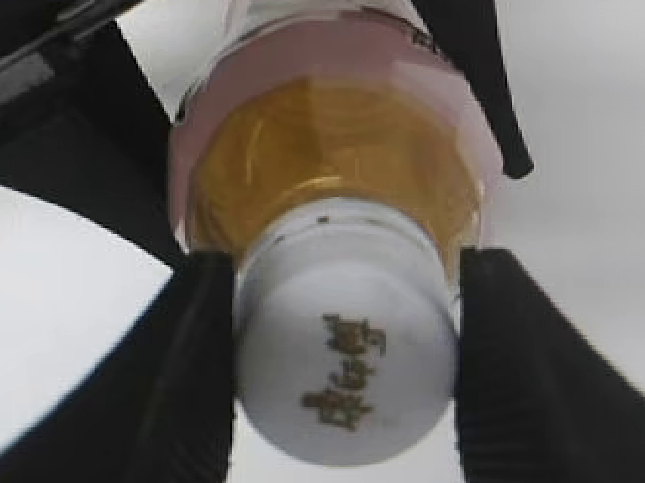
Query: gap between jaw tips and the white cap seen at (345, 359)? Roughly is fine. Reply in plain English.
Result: The distance separating the white cap seen at (345, 359) from the fingertips is 1 cm.
